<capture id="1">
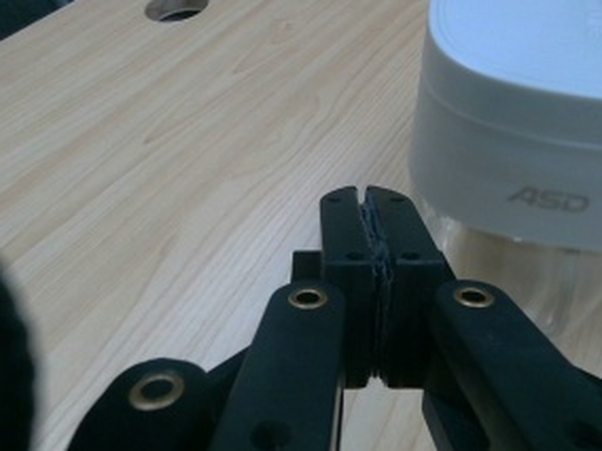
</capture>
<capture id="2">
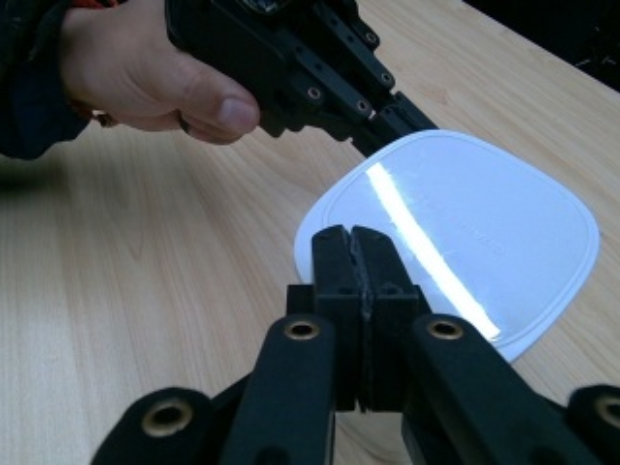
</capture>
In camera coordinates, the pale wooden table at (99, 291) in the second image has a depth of 245 millimetres.
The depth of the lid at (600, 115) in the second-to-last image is 87 millimetres.
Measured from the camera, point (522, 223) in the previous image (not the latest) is 112 millimetres away.
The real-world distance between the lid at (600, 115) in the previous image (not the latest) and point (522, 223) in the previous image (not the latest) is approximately 33 millimetres.
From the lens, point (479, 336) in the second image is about 67 millimetres away.
